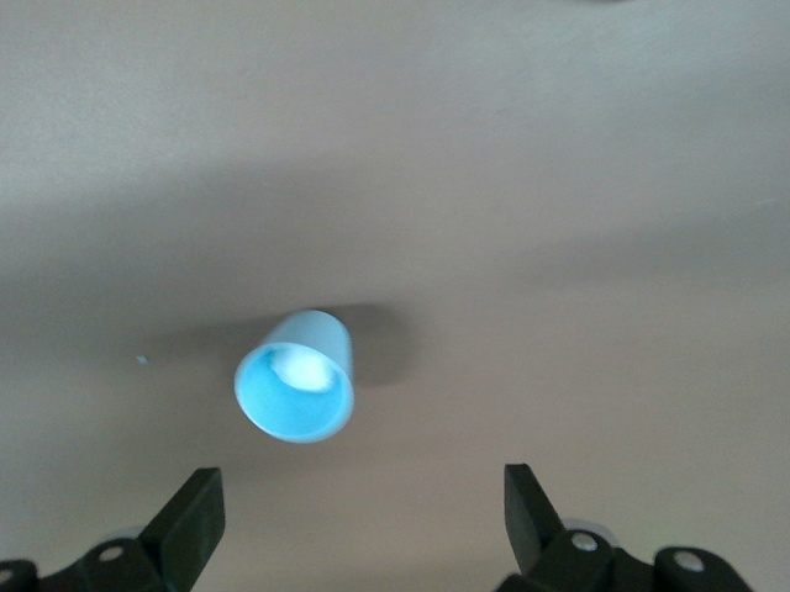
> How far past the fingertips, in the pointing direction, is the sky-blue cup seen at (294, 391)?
193mm
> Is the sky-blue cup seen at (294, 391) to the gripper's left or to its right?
left
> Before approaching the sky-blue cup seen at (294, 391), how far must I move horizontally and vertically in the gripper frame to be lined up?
left 65mm / down 33mm
